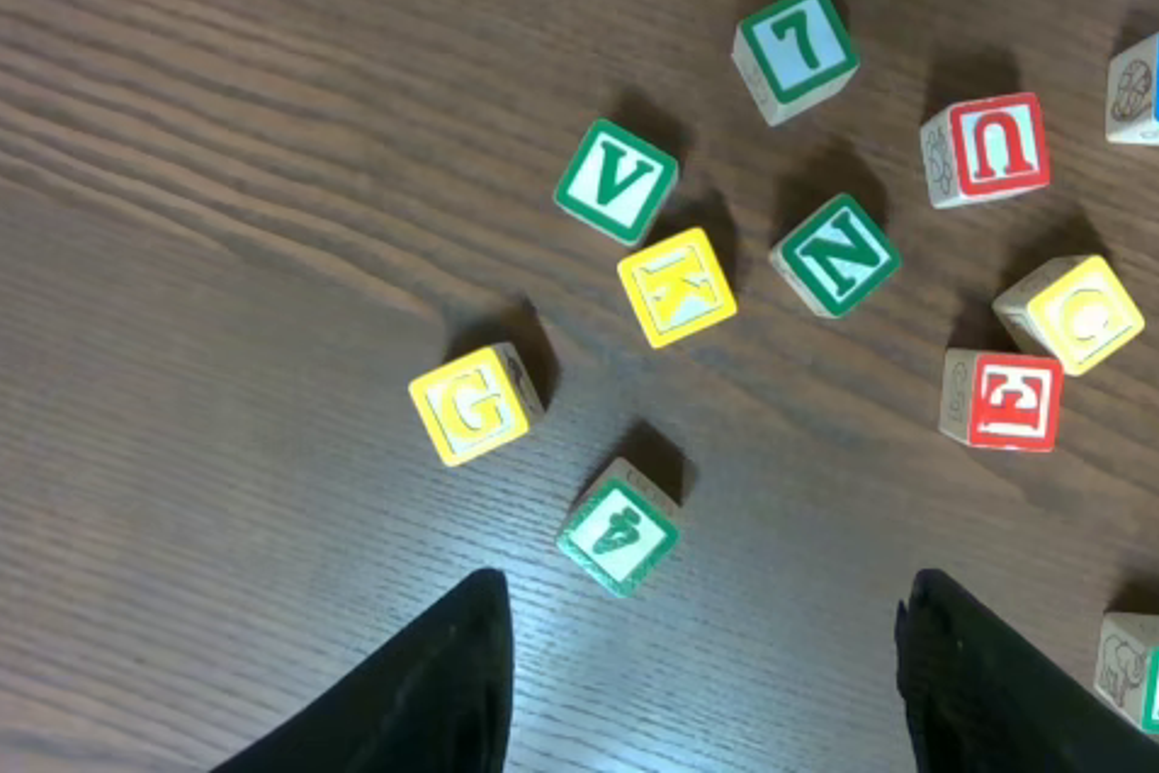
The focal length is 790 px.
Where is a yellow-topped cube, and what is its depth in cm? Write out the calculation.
Position in the image: (671, 273)
Edge pixels: (657, 243), (696, 332)
Apparent size = √((696 - 657)² + (332 - 243)²) = 97 px
True size ≈ 3.1 cm
Distance = focal length · true size / apparent size = 790 · 3.1 / 97 = 25.2 cm
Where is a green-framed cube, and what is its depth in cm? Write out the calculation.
Position in the image: (623, 176)
Edge pixels: (574, 158), (659, 207)
Apparent size = √((659 - 574)² + (207 - 158)²) = 98 px
True size ≈ 3.0 cm
Distance = focal length · true size / apparent size = 790 · 3.0 / 98 = 24.2 cm
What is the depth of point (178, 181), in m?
0.274
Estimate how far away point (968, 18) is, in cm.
27.9
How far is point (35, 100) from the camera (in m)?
0.271
